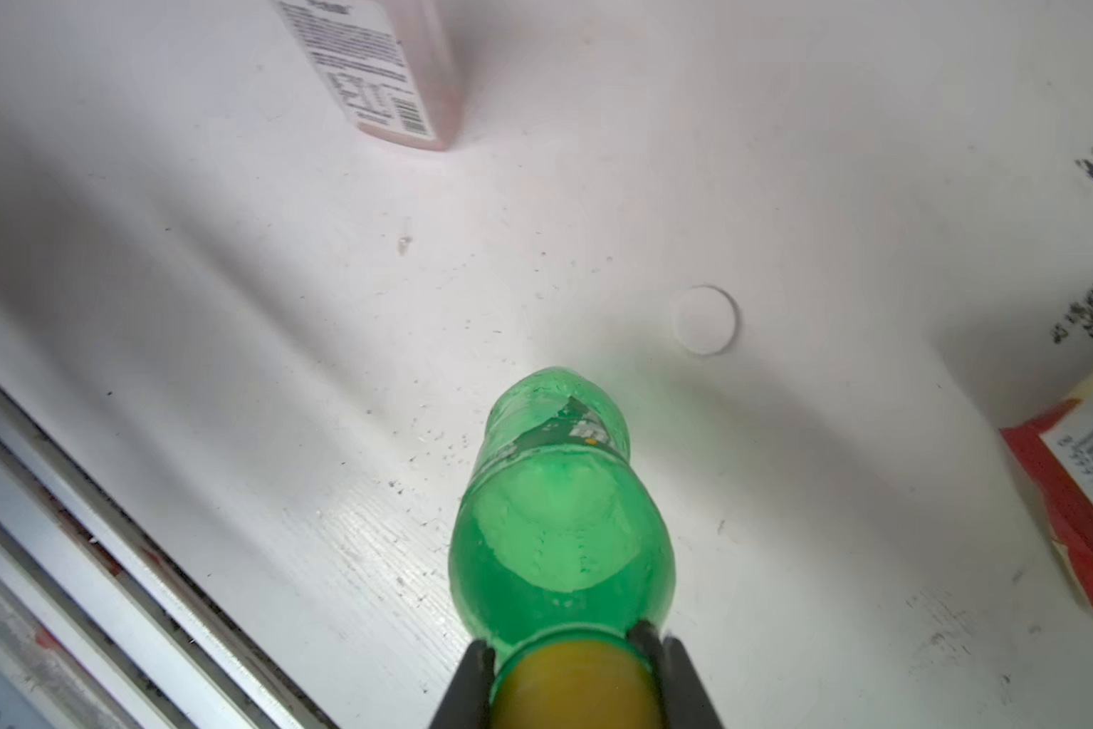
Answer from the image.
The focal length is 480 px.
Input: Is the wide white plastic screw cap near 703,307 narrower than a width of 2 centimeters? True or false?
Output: false
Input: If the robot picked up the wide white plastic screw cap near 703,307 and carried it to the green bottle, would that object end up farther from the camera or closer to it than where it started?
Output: closer
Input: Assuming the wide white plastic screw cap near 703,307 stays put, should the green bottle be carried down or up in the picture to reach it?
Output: up
